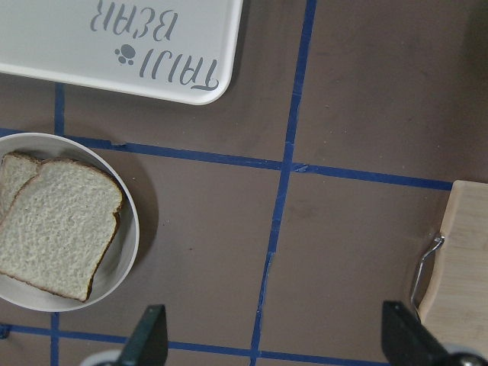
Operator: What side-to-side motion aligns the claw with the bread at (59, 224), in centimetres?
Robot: left by 20 cm
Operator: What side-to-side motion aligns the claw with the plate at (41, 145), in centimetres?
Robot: left by 22 cm
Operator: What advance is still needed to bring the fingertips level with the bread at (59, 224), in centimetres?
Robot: 20 cm
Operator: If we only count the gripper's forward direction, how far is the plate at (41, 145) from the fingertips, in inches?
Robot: 8 in
